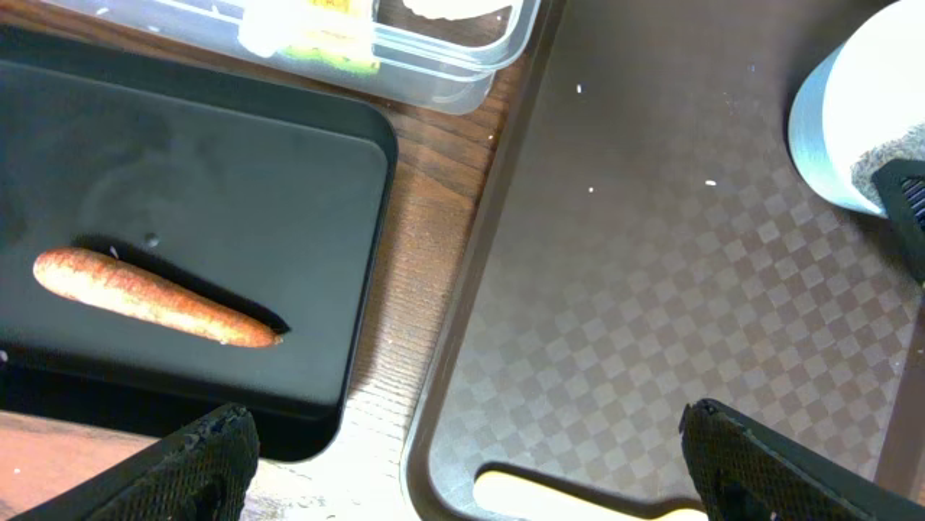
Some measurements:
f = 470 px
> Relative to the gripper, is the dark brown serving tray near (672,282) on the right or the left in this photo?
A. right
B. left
A
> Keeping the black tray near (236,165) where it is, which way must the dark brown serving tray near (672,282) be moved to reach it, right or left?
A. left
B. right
A
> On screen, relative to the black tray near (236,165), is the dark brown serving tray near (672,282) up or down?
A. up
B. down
B
